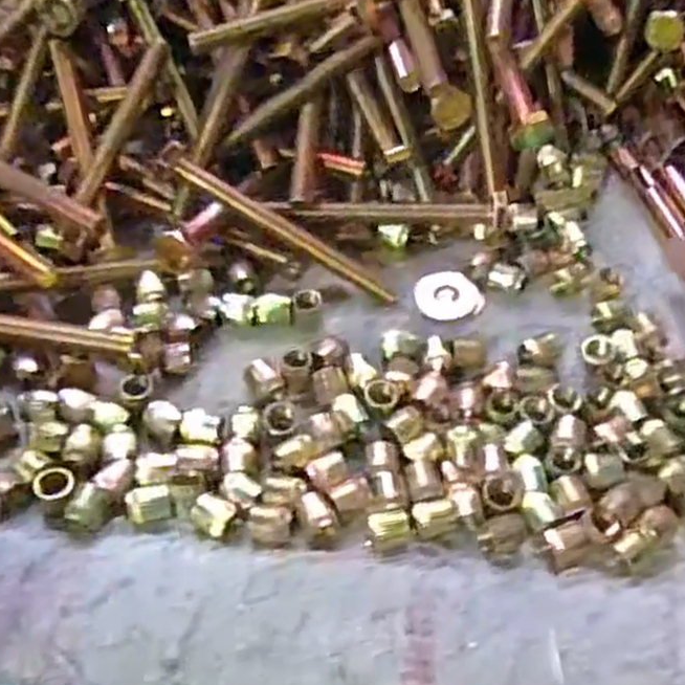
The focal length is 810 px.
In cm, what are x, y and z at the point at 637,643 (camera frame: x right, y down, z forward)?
(8.6, 8.8, 23.3)

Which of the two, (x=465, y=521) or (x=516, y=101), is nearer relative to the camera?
(x=465, y=521)

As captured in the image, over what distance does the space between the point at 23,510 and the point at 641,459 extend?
8.04 inches

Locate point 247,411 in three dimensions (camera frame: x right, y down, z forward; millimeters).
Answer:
(-33, 24, 281)

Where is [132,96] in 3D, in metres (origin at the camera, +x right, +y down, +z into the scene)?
(-0.087, -0.102, 0.341)

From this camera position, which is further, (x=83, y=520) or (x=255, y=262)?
(x=255, y=262)

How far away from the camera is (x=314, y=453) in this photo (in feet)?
0.90

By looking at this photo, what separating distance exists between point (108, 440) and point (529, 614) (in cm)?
14.7

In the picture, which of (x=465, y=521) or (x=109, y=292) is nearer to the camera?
(x=465, y=521)

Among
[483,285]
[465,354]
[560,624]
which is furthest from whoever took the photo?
[483,285]

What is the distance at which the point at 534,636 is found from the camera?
0.24 meters

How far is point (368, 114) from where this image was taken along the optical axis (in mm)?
342

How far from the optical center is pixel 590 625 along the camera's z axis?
9.38 inches

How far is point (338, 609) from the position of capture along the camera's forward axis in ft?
0.80

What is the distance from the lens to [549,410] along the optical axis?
28.6 centimetres

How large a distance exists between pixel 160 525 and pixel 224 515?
21 mm

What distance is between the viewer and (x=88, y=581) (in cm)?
24.5

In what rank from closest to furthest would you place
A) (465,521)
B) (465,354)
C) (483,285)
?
1. (465,521)
2. (465,354)
3. (483,285)

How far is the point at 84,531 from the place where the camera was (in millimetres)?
254

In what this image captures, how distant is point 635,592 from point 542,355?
0.306 feet

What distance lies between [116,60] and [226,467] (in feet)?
0.68

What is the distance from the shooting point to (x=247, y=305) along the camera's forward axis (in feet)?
1.03
